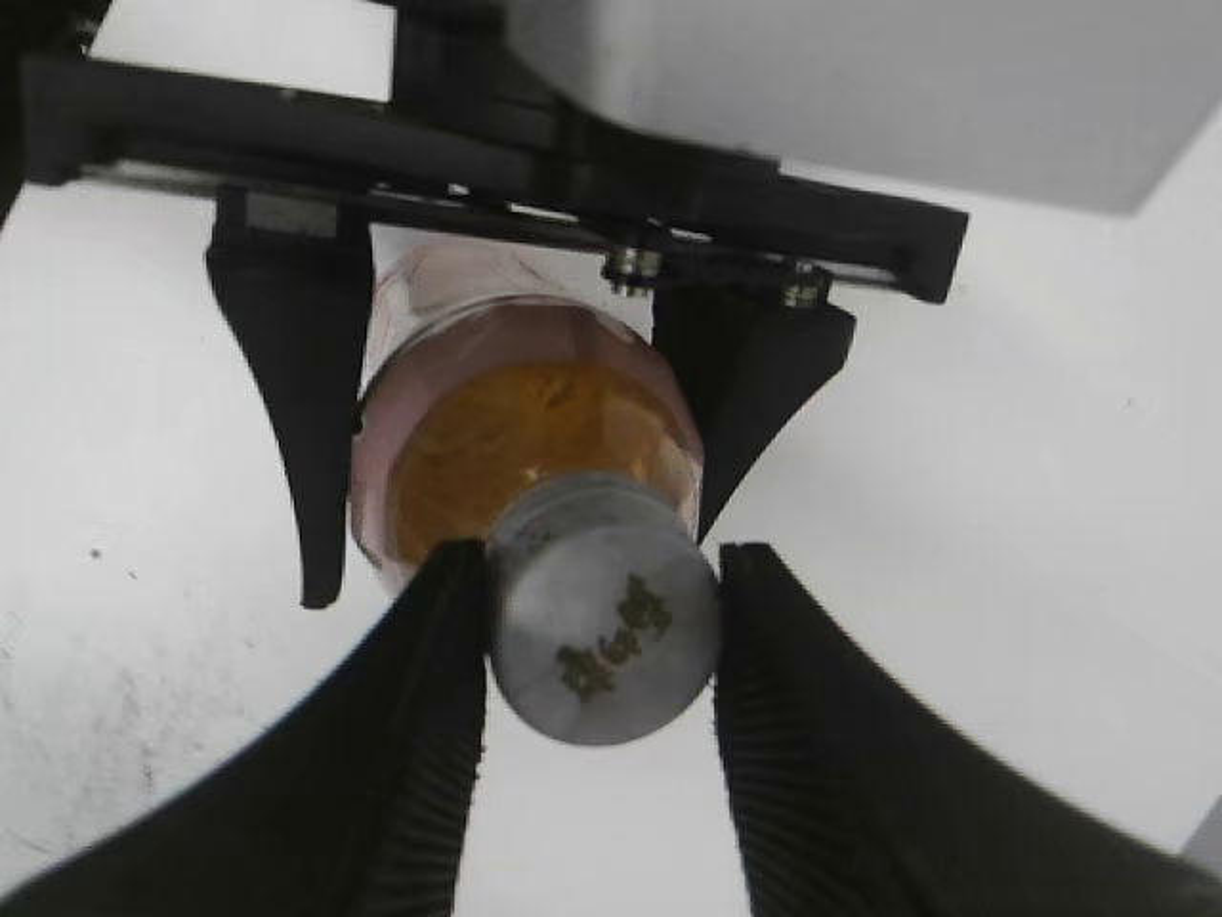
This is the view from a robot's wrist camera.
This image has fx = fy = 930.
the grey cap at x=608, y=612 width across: 0.026 meters
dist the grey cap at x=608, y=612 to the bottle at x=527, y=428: 0.037 meters
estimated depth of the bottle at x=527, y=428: 0.135 meters
